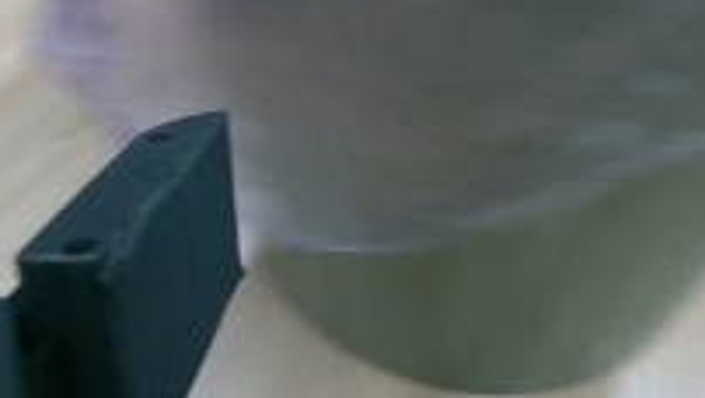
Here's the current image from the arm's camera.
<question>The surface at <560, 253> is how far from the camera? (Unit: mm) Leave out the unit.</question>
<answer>170</answer>
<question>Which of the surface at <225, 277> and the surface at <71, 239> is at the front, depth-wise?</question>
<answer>surface at <71, 239></answer>
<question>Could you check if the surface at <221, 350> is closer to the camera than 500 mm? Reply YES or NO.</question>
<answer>YES</answer>
